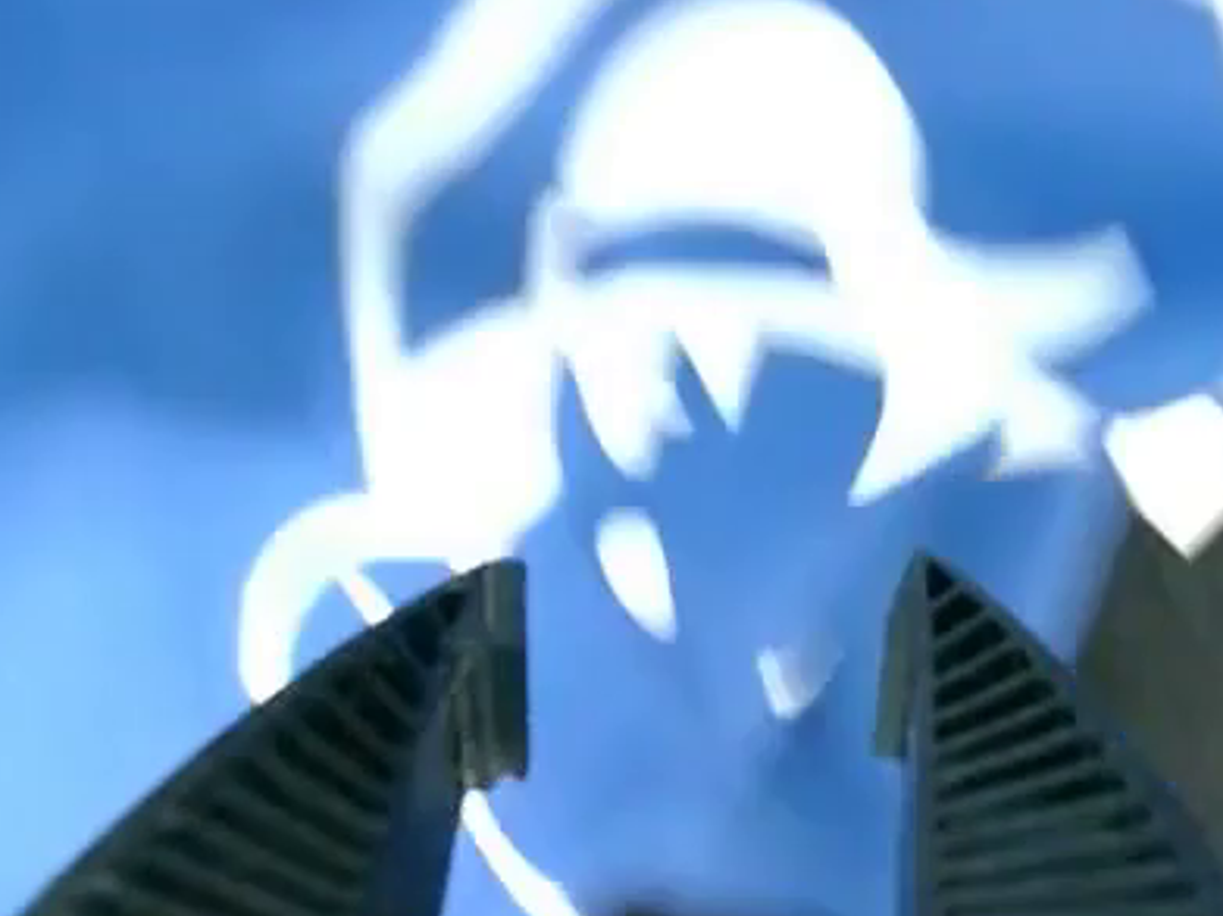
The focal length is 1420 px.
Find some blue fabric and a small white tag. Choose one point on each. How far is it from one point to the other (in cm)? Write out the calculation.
Blue fabric: at (145, 32), depth ≈ 16.6 cm
Small white tag: at (1180, 461), depth ≈ 17.2 cm
Gap in the image plane ≈ 13.2 cm
Depth gap = 17.2 - 16.6 = 0.6 cm
Total distance = √(gap in the image plane² + depth gap²) = √(13.2² + 0.6²) = 13.2 cm
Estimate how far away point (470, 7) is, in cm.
16.5
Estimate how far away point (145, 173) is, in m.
0.17
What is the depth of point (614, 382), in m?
0.17
